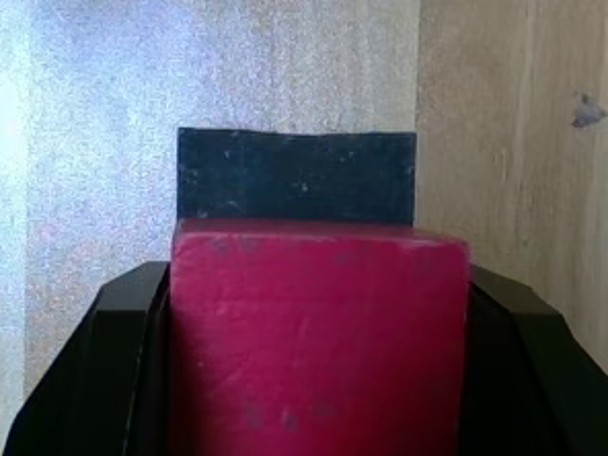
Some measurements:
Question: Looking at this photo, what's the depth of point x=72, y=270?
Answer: 173 millimeters.

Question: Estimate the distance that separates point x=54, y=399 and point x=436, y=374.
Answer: 55 millimeters.

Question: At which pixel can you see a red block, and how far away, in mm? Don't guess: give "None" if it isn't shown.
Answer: x=313, y=370, 116 millimeters

